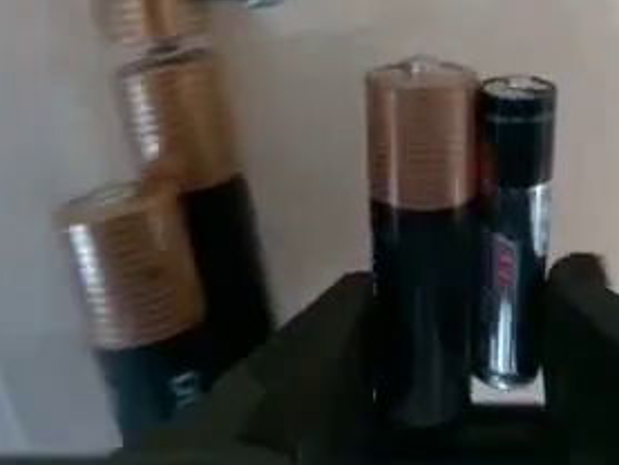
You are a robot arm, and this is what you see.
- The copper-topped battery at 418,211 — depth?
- Approximately 8.6 centimeters.
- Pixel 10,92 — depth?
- Approximately 10.1 centimeters.
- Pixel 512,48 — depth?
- Approximately 12.0 centimeters.
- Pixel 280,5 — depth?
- Approximately 10.8 centimeters.
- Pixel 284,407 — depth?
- Approximately 6.6 centimeters.
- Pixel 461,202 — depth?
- Approximately 8.6 centimeters.
